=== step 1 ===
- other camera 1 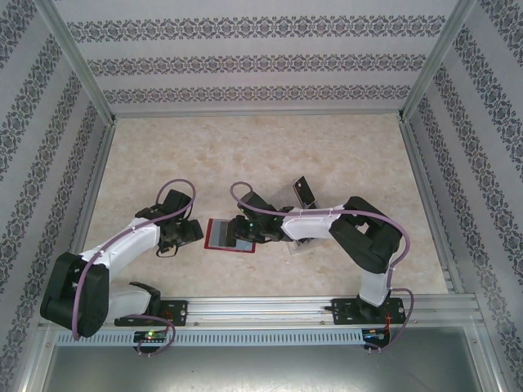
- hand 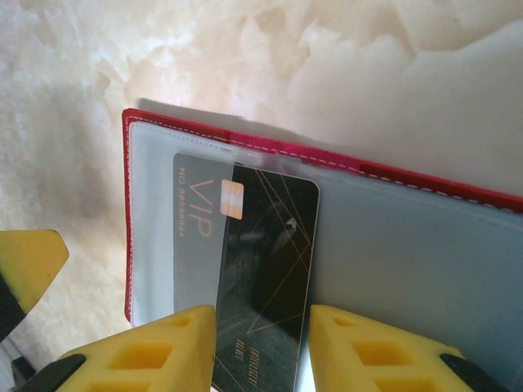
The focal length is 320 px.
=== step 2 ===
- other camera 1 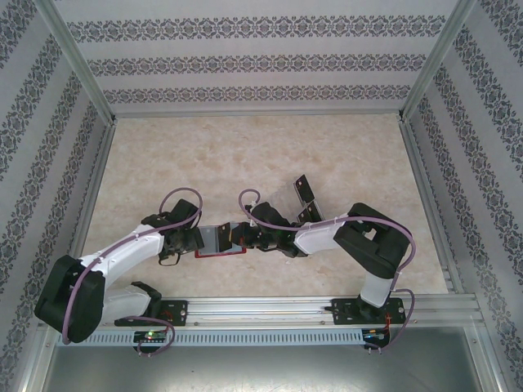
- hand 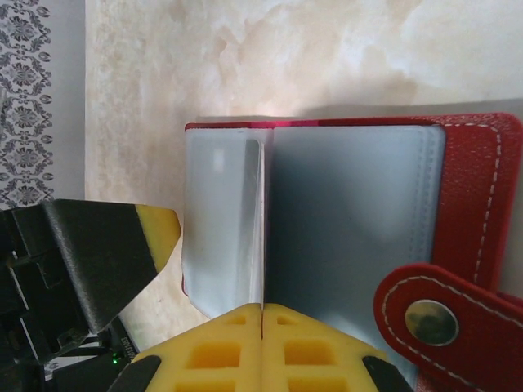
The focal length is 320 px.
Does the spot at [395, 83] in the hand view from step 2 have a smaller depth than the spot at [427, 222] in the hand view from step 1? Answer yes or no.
no
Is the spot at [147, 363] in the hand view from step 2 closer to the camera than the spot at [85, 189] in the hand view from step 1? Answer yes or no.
yes
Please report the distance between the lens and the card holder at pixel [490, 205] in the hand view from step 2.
6.9 cm
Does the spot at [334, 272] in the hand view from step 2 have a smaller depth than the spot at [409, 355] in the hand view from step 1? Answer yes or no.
no
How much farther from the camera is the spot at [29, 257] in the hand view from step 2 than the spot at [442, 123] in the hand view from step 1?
6.0 cm
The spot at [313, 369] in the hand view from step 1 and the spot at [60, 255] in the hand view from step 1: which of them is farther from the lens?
the spot at [60, 255] in the hand view from step 1
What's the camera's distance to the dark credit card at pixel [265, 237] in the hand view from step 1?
9.9 cm
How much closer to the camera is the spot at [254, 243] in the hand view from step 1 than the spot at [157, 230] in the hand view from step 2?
6.0 cm
